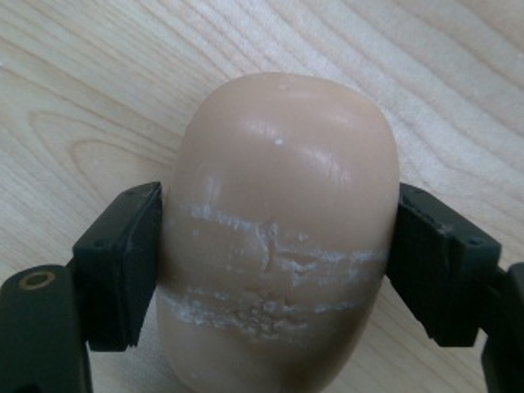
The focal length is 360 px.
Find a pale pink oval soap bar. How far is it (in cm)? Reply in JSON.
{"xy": [280, 207], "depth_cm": 7.4}
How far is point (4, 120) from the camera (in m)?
0.108
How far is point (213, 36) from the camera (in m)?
0.104
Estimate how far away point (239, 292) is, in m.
0.078
